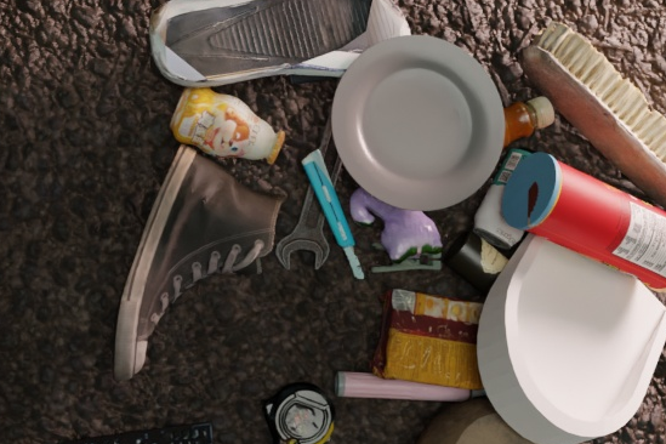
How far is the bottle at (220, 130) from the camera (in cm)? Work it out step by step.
Edges: (174, 110), (283, 146)
True span parallel to the image plane ≈ 11.3 cm
Span in pixels = sqrt((283 - 174)^2 + (146 - 110)^2) = 115 px
Focal length ≈ 1110 px
Depth = focal length * true span / span in pixels = 1110 * 11.3 / 115 = 109.1 cm
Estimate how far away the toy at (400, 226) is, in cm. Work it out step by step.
Edges: (351, 216), (442, 251)
True span parallel to the image plane ≈ 10.1 cm
Span in pixels = sqrt((442 - 351)^2 + (251 - 216)^2) = 97 px
Depth = focal length * true span / span in pixels = 1110 * 10.1 / 97 = 115.6 cm
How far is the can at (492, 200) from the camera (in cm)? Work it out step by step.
Edges: (512, 149), (505, 251)
True span parallel to the image plane ≈ 10.9 cm
Span in pixels = sqrt((512 - 505)^2 + (251 - 149)^2) = 102 px
Depth = focal length * true span / span in pixels = 1110 * 10.9 / 102 = 118.6 cm
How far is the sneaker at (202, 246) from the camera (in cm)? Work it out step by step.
Edges: (216, 162), (122, 380)
True span parallel to the image plane ≈ 23.1 cm
Span in pixels = sqrt((216 - 122)^2 + (380 - 162)^2) = 237 px
Depth = focal length * true span / span in pixels = 1110 * 23.1 / 237 = 108.2 cm
